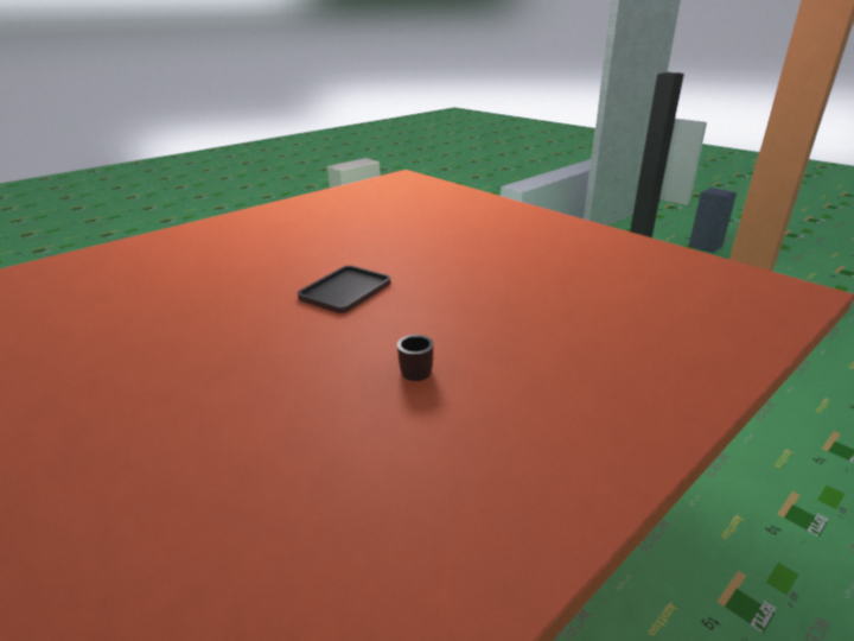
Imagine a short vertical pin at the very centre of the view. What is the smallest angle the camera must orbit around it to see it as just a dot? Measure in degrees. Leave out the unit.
60

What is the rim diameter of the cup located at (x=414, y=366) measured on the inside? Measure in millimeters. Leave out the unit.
36

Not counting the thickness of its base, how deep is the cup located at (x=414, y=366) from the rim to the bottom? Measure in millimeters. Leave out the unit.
39

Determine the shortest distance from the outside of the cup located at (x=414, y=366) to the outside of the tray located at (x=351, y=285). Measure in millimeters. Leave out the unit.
172

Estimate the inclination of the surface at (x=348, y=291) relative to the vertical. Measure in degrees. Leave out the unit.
90

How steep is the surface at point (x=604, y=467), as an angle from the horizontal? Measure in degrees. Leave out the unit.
0

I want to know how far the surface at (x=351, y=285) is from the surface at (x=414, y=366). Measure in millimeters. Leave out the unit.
293

